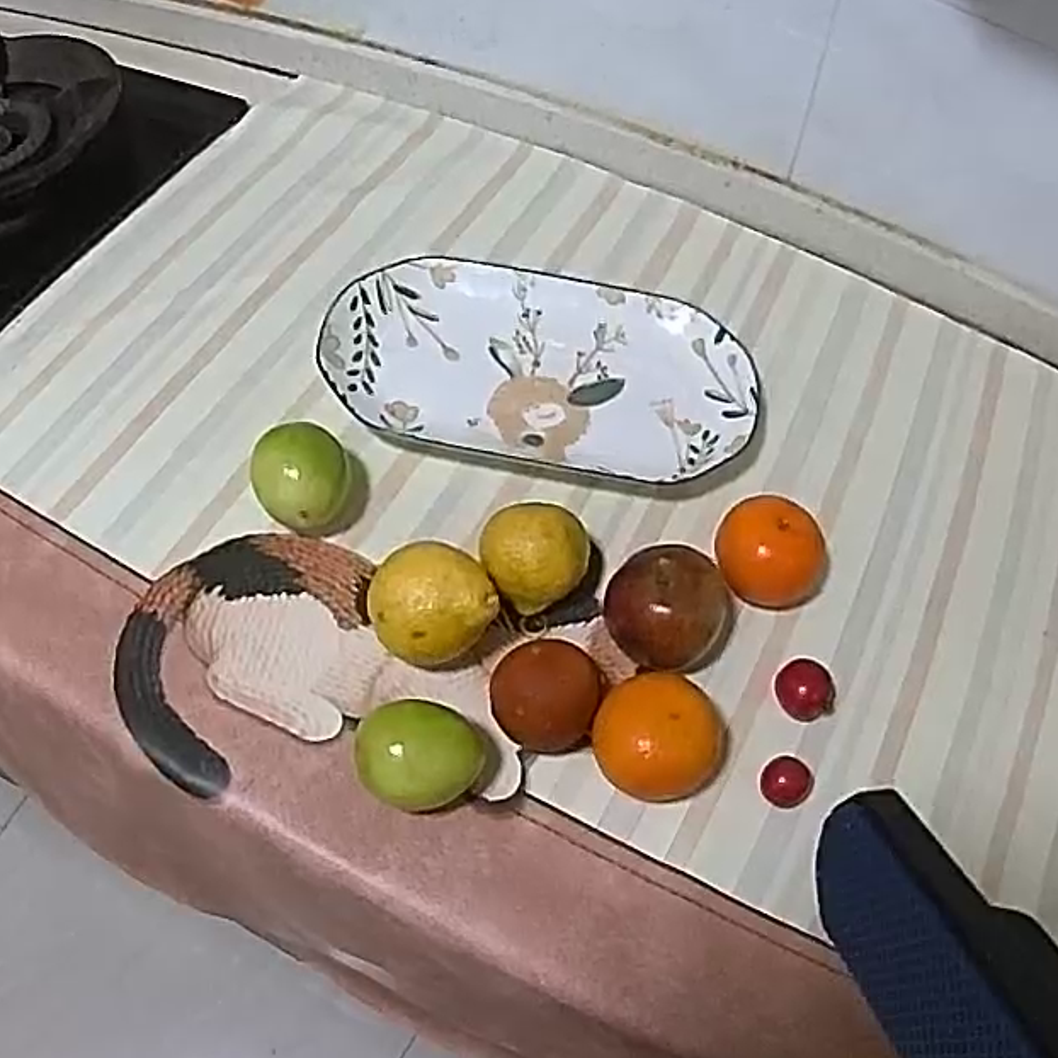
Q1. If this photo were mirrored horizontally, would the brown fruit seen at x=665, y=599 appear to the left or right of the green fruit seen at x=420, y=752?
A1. left

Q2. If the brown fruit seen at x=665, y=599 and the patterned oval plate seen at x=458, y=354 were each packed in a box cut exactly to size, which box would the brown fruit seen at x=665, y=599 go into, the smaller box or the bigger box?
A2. the smaller box

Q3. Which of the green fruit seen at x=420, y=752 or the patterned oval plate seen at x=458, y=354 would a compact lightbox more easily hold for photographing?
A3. the green fruit

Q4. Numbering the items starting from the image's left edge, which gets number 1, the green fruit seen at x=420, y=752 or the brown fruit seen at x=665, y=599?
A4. the green fruit

